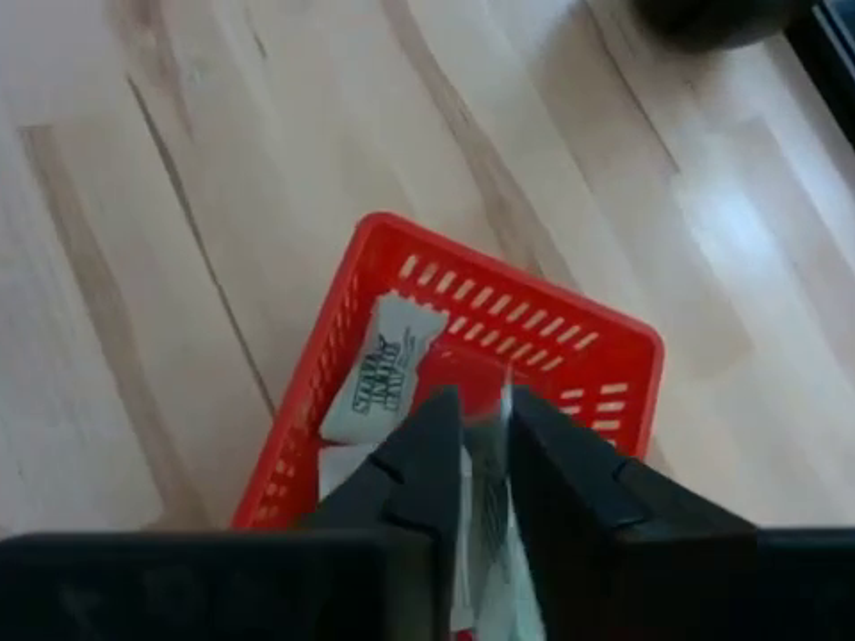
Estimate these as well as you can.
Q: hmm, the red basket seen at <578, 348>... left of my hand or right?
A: right
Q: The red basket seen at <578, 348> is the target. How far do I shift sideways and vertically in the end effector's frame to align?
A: right: 1.5 inches; down: 1.2 inches
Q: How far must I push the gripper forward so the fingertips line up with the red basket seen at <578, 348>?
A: 4.0 inches
